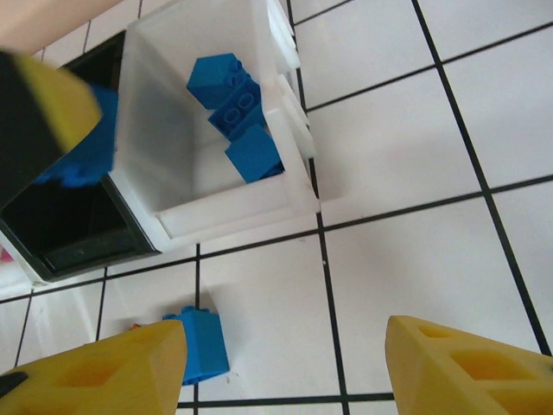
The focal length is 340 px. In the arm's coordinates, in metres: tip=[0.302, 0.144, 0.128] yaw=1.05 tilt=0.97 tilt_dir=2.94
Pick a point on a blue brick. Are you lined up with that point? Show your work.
Blue brick: at (254, 156)
Going straight down, the gripper lands at: (372, 353)
Gap right in the image: about -0.055 m
Gap up in the image: about 0.124 m
Image right, in the arm's axes = (cos(yaw), sin(yaw)) = (cos(1.05), sin(1.05)) = (0.498, 0.867)
Image up, in the arm's axes = (-sin(yaw), cos(yaw)) = (-0.867, 0.498)
Move = gap right * image right + gap up * image up = -0.055 * (0.498, 0.867) + 0.124 * (-0.867, 0.498) = (-0.135, 0.014) m
Goal = tip + move = (0.302, 0.144) + (-0.135, 0.014) = (0.167, 0.158) m
Distance to move = sqrt((-0.135)^2 + 0.014^2) = 0.136 m
Lined up (within 0.02 m)? 0.136 >= 0.02, so no
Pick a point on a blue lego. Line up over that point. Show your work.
Blue lego: at (216, 75)
Going straight down, the gripper lands at: (372, 353)
Gap right in the image: about -0.089 m
Gap up in the image: about 0.212 m
Image right, in the arm's axes = (cos(yaw), sin(yaw)) = (cos(1.05), sin(1.05)) = (0.498, 0.867)
Image up, in the arm's axes = (-sin(yaw), cos(yaw)) = (-0.867, 0.498)
Move = gap right * image right + gap up * image up = -0.089 * (0.498, 0.867) + 0.212 * (-0.867, 0.498) = (-0.228, 0.028) m
Goal = tip + move = (0.302, 0.144) + (-0.228, 0.028) = (0.074, 0.172) m
Distance to move = sqrt((-0.228)^2 + 0.028^2) = 0.230 m
Lined up already (within 0.02 m)? 0.230 >= 0.02, so no
